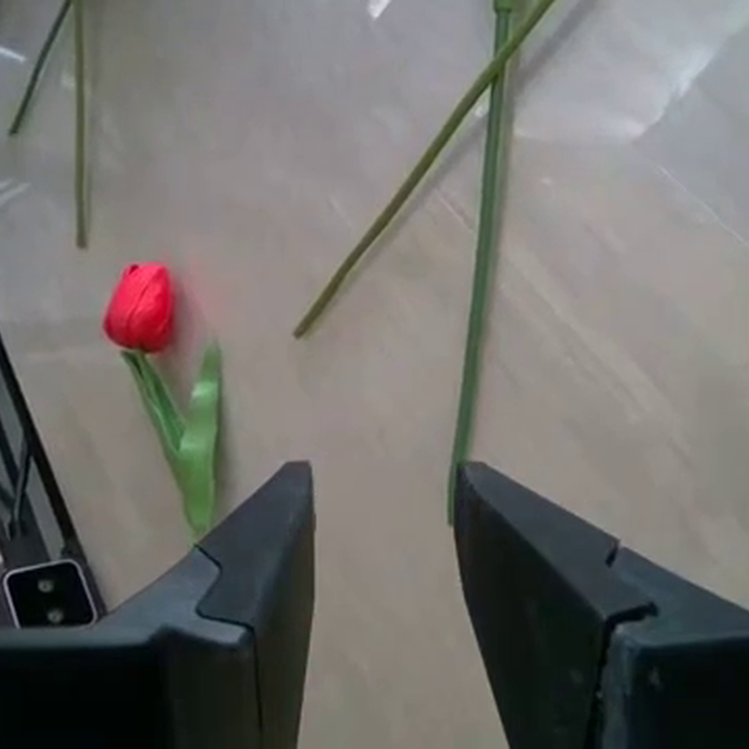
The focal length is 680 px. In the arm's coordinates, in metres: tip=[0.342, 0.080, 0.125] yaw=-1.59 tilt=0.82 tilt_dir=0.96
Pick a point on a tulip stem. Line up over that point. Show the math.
Tulip stem: at (512, 44)
Where the gripper would land: (651, 455)
Offset right in the image ≈ -0.038 m
Offset up in the image ≈ 0.140 m
Image right, in the arm's axes = (cos(yaw), sin(yaw)) = (cos(-1.59), sin(-1.59)) = (-0.019, -1.000)
Image up, in the arm's axes = (-sin(yaw), cos(yaw)) = (1.000, -0.019)
Move = offset right × image right + offset up × image up = -0.038 × (-0.019, -1.000) + 0.140 × (1.000, -0.019) = (0.141, 0.035) m
New position = tip + move = (0.342, 0.080) + (0.141, 0.035) = (0.483, 0.115) m
Distance to move = √(0.141² + 0.035²) = 0.145 m
Lined up before moving (within 0.02 m)? 0.145 ≥ 0.02, so no
